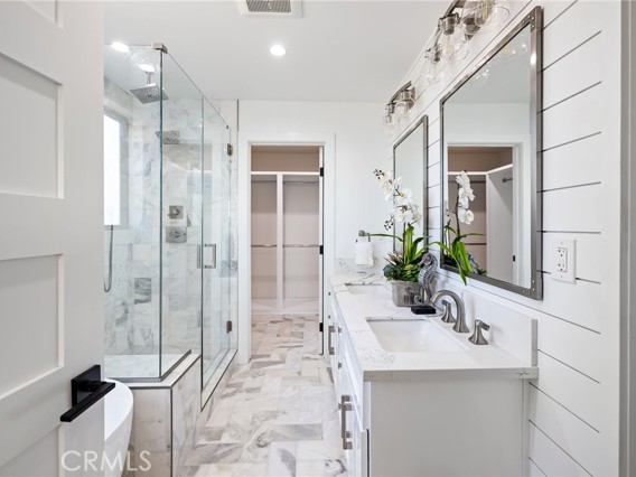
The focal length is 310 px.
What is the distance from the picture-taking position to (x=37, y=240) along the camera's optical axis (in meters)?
0.59

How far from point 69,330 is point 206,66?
220 centimetres

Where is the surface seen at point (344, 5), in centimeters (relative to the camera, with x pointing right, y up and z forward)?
(14, 121, 163)

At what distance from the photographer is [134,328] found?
84.6 inches

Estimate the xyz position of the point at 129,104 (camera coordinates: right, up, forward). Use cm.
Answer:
(-132, 94, 222)

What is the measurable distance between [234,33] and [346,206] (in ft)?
5.30

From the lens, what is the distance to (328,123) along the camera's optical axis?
116 inches

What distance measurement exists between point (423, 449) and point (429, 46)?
6.85 ft

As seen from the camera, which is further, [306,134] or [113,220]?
[306,134]

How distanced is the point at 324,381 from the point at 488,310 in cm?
173

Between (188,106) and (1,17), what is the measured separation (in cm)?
184

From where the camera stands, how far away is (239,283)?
2.99m

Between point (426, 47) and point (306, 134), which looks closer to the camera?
point (426, 47)

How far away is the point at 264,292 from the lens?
4556 mm

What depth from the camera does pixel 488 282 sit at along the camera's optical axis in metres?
1.29

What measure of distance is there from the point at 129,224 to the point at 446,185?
216 centimetres

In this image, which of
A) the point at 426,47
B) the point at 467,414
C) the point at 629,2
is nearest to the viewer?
the point at 629,2

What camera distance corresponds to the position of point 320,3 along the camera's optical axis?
162 cm

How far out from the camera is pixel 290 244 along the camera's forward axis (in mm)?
4536

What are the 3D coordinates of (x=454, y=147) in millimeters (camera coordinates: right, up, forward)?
(692, 462, 1586)

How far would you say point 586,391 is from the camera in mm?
815

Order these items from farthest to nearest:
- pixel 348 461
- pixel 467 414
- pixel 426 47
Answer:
pixel 426 47 > pixel 348 461 > pixel 467 414

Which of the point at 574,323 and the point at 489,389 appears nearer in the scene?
the point at 574,323
